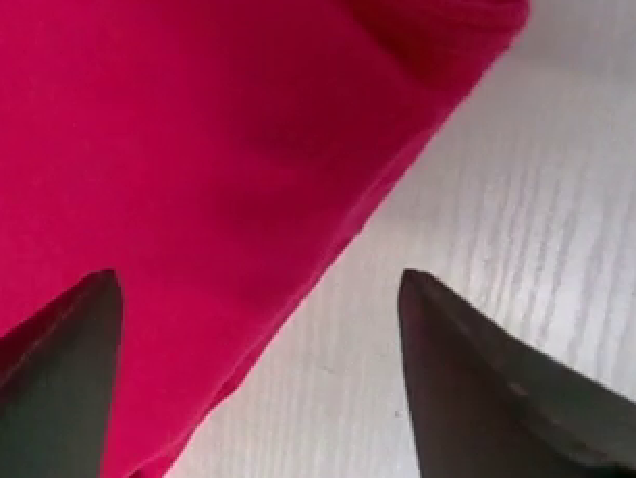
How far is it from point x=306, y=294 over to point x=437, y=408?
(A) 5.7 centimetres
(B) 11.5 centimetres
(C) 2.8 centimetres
B
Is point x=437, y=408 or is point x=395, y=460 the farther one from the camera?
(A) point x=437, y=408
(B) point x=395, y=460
B
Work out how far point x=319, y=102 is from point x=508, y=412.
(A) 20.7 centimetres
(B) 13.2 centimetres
B
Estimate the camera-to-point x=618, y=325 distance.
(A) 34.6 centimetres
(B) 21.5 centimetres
B
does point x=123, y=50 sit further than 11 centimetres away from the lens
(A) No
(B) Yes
B
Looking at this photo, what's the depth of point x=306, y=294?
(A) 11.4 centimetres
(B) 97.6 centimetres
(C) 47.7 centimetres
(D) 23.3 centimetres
D
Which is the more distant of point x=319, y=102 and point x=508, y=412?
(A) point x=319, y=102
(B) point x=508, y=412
A
